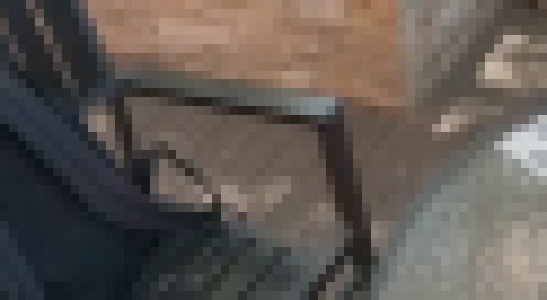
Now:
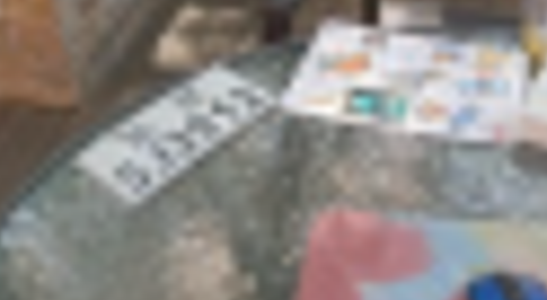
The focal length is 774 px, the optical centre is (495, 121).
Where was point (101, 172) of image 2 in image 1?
[521, 155]
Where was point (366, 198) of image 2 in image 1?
out of view
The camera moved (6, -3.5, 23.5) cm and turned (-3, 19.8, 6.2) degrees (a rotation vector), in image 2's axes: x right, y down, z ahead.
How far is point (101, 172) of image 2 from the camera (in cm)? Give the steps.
Match in image 1: (521, 155)
Lens distortion: too large to triangulate
Estimated depth ≈ 56.5 cm
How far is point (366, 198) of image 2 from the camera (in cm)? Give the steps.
Match in image 1: out of view, so can't triangulate
Estimated depth ≈ 58.5 cm
